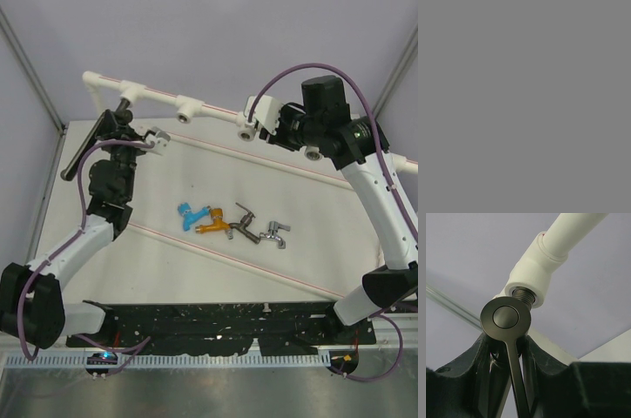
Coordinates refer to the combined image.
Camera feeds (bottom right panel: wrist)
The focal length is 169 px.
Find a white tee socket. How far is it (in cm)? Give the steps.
Location: (529, 287)
Endpoints: (532, 241), (562, 263)
Apparent size = √((562 - 532)² + (263 - 241)²) = 37 px
Real size ≈ 3.4 cm
Distance from the camera = focal length × real size / apparent size = 169 × 3.4 / 37 = 15.5 cm
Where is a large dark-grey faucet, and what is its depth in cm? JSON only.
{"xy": [505, 317], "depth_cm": 11.4}
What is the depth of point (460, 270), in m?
0.525
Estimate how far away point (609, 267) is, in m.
0.426
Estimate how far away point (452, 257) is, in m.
0.507
